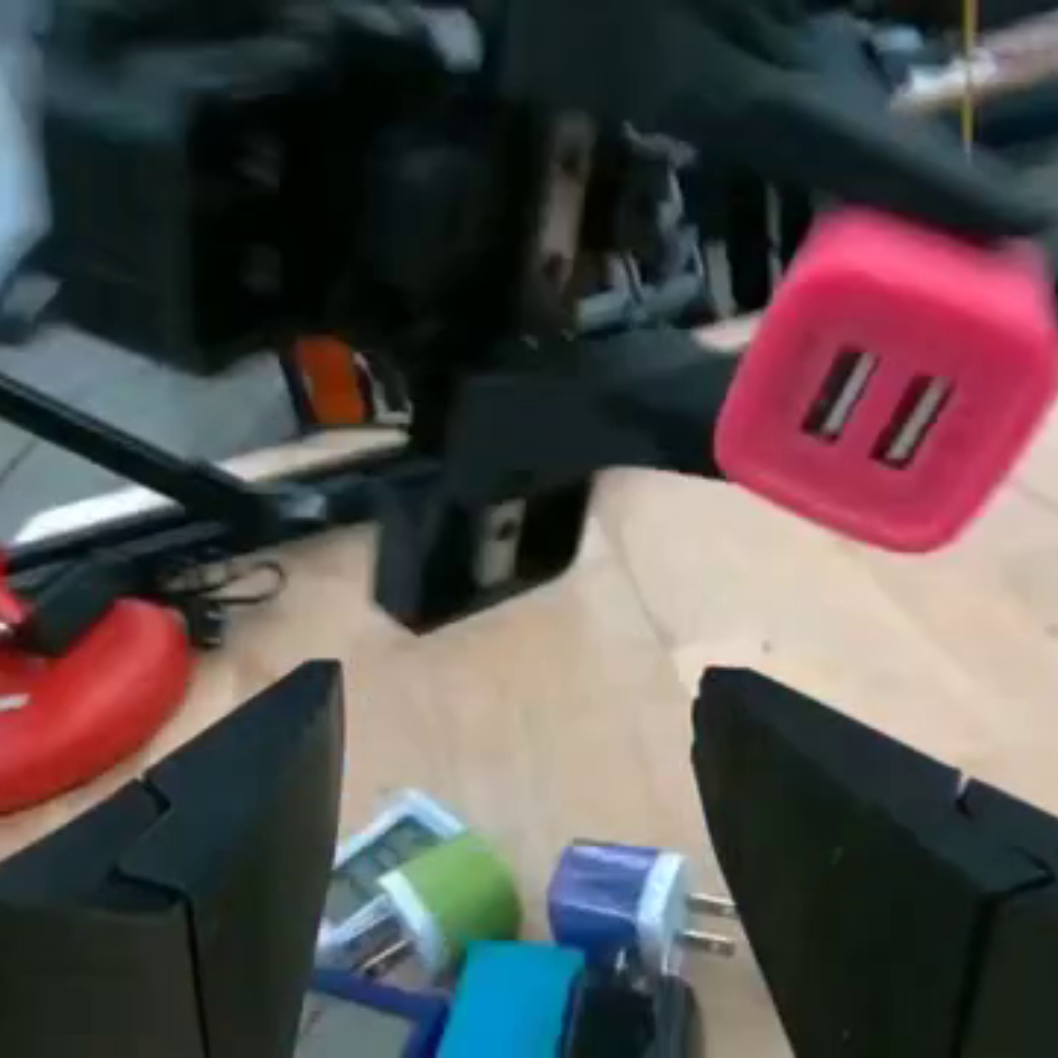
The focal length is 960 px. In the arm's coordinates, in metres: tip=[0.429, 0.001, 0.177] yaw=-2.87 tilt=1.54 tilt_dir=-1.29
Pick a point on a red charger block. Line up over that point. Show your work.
Red charger block: pixel (900, 371)
Where the gripper would land: below the picture
Error right in the picture ≈ 0.052 m
Error up in the picture ≈ 0.015 m
Picture right, in the arm's axes = (cos(yaw), sin(yaw)) = (cos(-2.87), sin(-2.87)) = (-0.963, -0.268)
Picture up, in the arm's axes = (-sin(yaw), cos(yaw)) = (0.268, -0.963)
Move = error right * picture right + error up * picture up = 0.052 * (-0.963, -0.268) + 0.015 * (0.268, -0.963) = (-0.046, -0.028) m
Target = tip + move = (0.429, 0.001) + (-0.046, -0.028) = (0.383, -0.027) m
Length of the move = sqrt((-0.046)^2 + (-0.028)^2) = 0.054 m
Lined up to begin with (within 0.02 m)? 0.054 >= 0.02, so no
